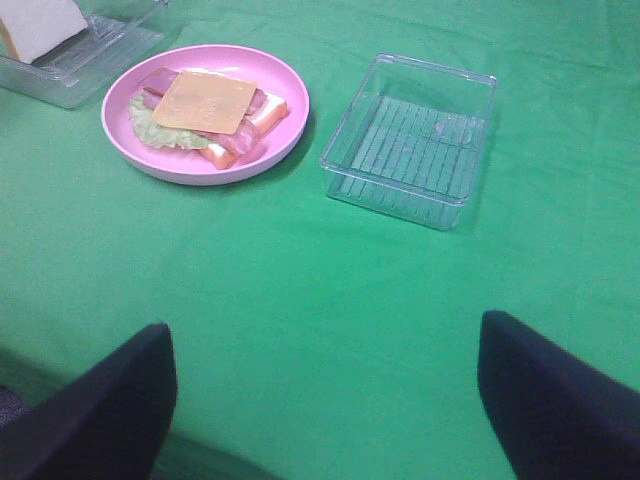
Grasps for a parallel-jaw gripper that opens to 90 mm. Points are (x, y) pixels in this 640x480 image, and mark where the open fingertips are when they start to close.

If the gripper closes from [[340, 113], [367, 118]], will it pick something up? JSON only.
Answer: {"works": true}

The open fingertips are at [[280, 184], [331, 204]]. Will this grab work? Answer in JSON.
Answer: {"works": false, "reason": "slips"}

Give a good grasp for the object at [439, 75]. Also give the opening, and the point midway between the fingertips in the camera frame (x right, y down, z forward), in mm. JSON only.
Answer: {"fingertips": [[329, 127], [363, 139]], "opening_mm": 39, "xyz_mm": [28, -91, 516]}

